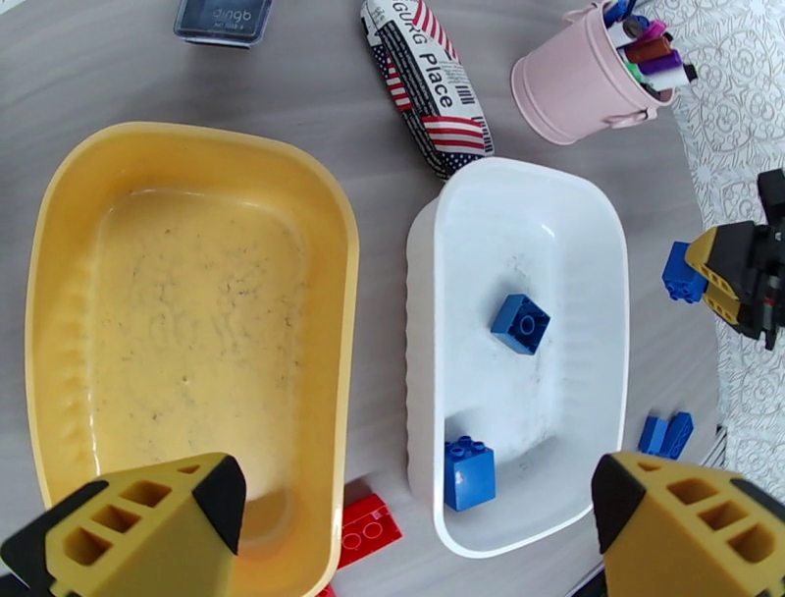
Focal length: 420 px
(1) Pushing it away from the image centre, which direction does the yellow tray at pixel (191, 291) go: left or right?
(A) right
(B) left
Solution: B
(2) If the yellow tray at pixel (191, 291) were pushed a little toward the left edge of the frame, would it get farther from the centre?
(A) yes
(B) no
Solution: A
